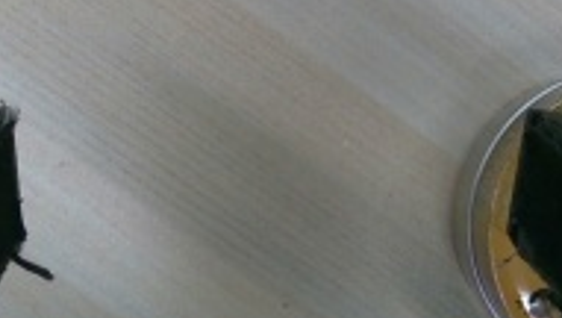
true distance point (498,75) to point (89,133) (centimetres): 10
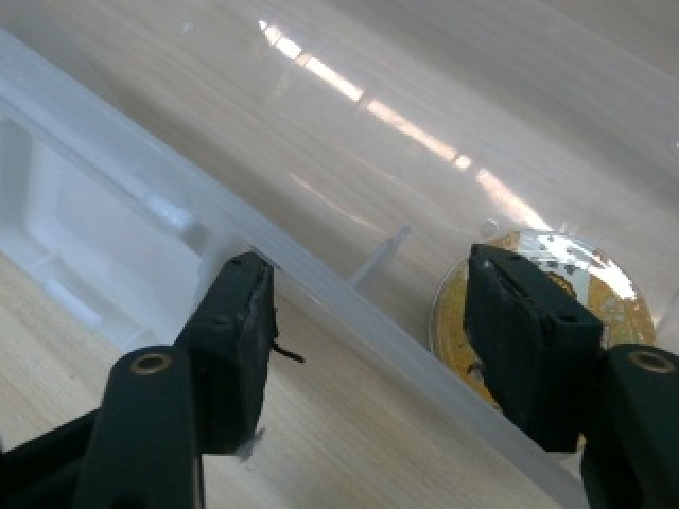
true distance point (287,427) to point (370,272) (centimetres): 6
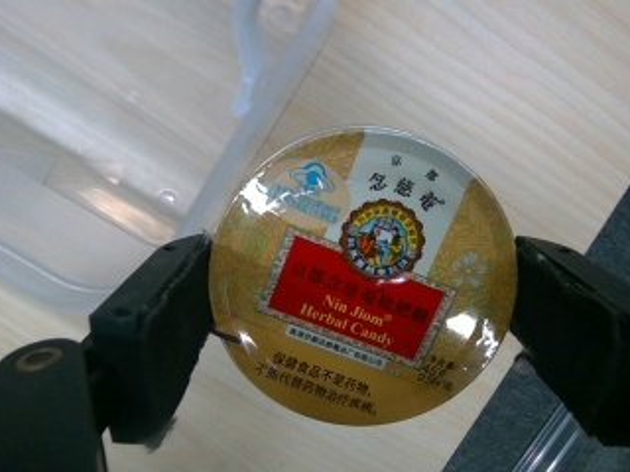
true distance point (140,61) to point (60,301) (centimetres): 14
